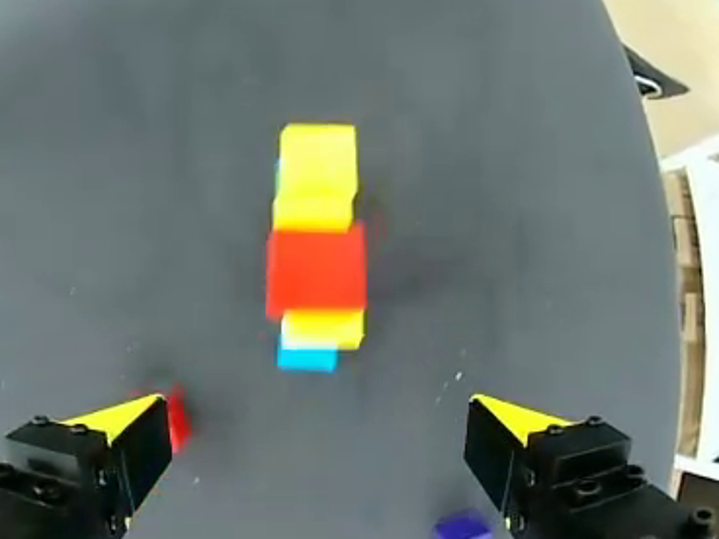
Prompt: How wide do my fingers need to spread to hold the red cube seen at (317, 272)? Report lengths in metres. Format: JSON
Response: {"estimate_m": 0.034}

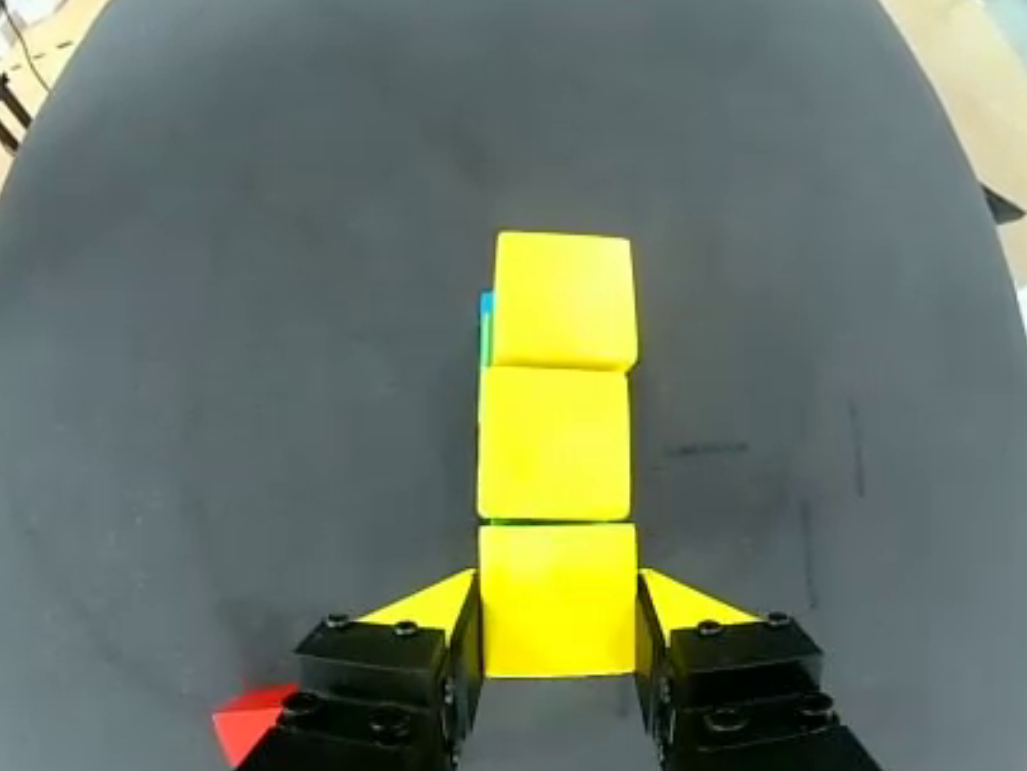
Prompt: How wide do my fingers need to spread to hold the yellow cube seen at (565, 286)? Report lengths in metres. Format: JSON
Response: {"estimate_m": 0.029}

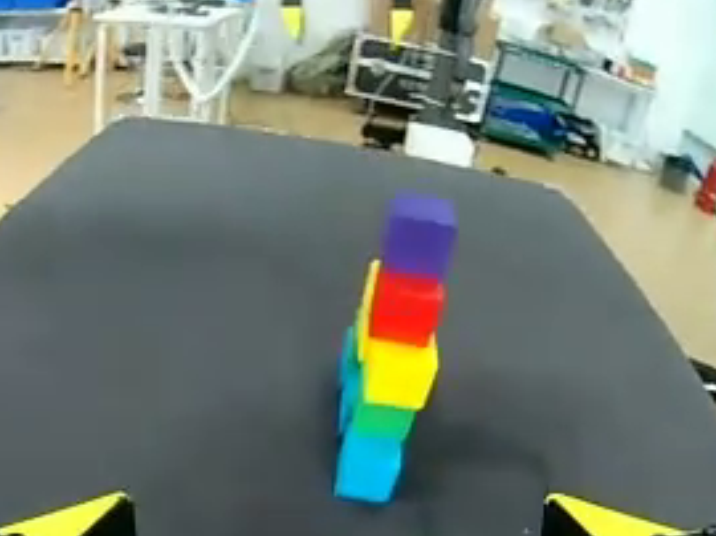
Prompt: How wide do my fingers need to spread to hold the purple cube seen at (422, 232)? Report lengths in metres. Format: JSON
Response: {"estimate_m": 0.033}

